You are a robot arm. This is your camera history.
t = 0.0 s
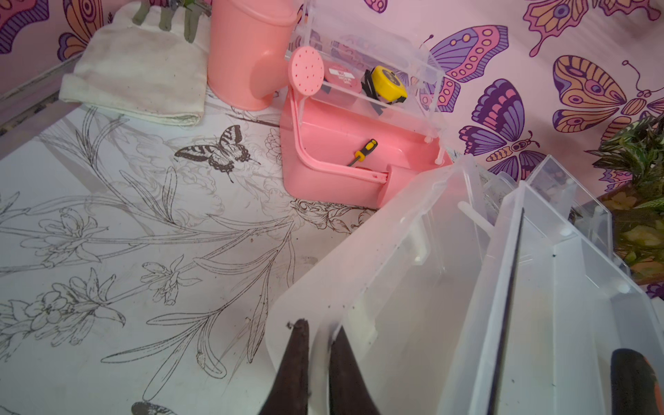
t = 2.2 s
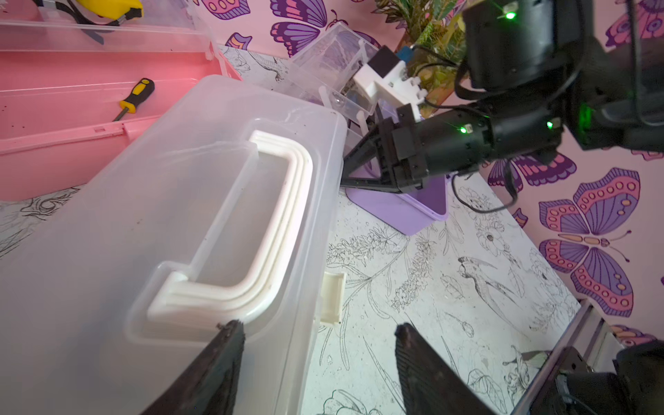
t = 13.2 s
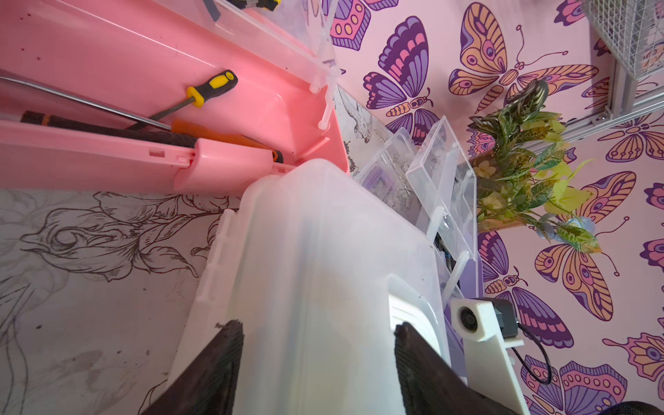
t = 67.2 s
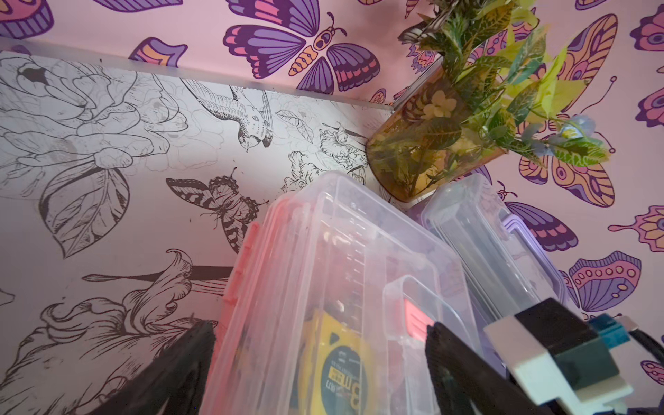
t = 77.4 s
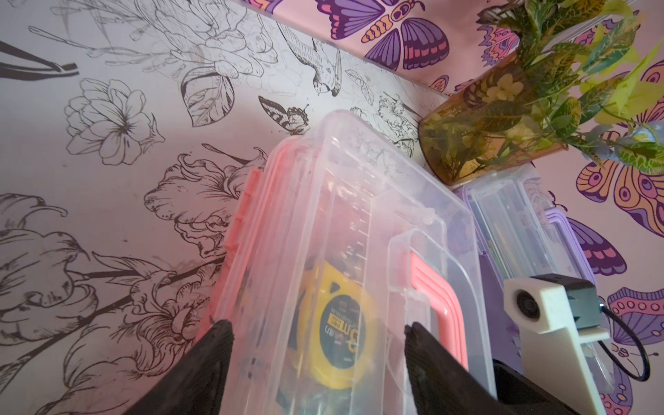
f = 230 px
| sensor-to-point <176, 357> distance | 15.1 cm. |
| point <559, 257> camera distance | 29.3 cm. |
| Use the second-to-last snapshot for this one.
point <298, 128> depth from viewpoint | 34.2 cm. |
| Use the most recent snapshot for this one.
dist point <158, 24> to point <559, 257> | 50.3 cm. |
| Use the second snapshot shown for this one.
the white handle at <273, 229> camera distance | 12.1 cm. |
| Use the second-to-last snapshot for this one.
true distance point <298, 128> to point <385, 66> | 28.5 cm. |
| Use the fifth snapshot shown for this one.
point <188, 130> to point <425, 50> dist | 47.1 cm. |
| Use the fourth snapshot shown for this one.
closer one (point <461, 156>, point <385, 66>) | Point <461, 156>. |
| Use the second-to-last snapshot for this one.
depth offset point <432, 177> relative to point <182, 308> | 21.8 cm. |
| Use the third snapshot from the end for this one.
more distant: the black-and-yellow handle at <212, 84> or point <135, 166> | The black-and-yellow handle at <212, 84>. |
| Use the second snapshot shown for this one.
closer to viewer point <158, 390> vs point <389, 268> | Point <158, 390>. |
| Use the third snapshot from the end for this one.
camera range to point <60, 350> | 12.1 cm. |
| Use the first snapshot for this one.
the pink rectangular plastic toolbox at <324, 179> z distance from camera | 26.3 cm. |
